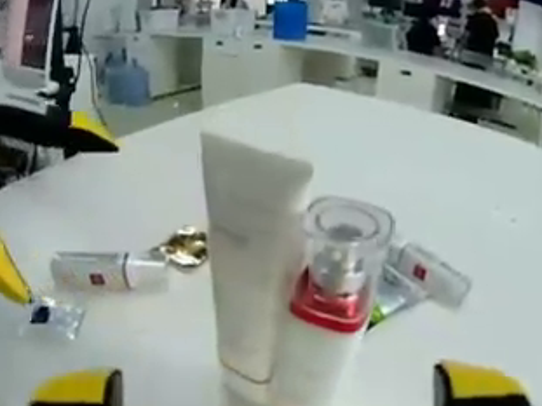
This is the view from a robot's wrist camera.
the white tube at 253,253/the small bottle at 107,269 farther from lens: small bottle
proximity winner the surface at 509,284 vs the surface at 326,237: surface at 326,237
more remote of the surface at 88,164 and the surface at 162,230: surface at 88,164
sensor-to-surface at 358,387 distance (centimetres): 25.0
camera-to-surface at 101,164 distance (centimetres): 57.6
depth at the surface at 267,316 (centimetres): 18.7
point-to-point distance the small bottle at 107,269–the white tube at 253,253 (centimetres): 20.7
